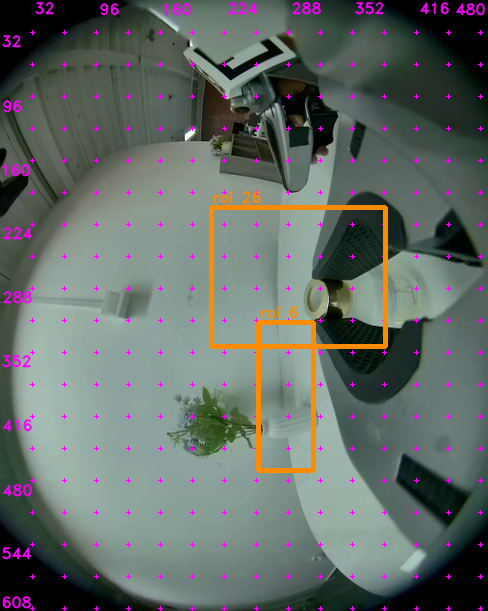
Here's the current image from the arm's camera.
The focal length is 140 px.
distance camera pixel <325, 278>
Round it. Around 10 cm.
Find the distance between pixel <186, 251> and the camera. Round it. Around 52 cm.
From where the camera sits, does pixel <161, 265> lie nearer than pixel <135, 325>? No.
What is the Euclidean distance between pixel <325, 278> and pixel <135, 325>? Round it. Around 52 cm.
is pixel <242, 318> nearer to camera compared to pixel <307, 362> No.
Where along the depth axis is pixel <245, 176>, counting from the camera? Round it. Around 80 cm.
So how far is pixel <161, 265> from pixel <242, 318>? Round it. Around 36 cm.
